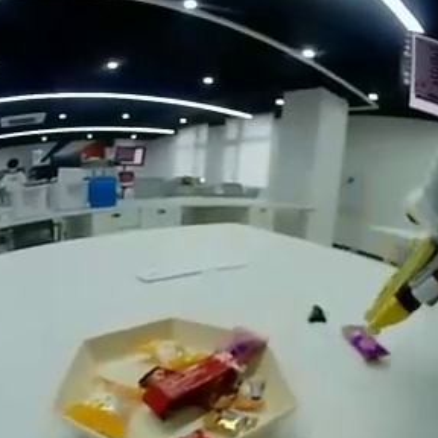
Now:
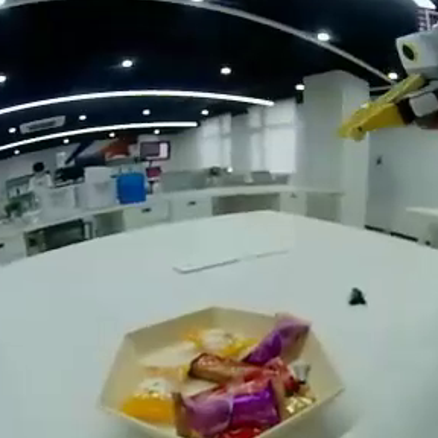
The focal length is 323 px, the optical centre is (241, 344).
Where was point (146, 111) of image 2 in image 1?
[125, 115]
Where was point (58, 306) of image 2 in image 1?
[20, 308]
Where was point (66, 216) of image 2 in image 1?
[36, 216]
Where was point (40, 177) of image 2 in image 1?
[14, 173]
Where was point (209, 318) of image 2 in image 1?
[167, 329]
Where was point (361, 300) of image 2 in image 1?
[321, 318]
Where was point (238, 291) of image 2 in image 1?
[198, 303]
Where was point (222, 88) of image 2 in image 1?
[203, 98]
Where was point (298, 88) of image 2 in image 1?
[278, 103]
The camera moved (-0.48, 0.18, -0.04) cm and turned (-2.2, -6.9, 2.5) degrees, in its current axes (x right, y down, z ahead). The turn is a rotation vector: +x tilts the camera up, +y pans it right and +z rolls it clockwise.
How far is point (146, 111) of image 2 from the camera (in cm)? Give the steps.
Same point in image 1: (125, 115)
Lens distortion: too large to triangulate
Estimated depth: about 522.0 cm
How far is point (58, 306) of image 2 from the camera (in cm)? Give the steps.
Same point in image 1: (20, 308)
Lens distortion: too large to triangulate
Estimated depth: about 49.6 cm
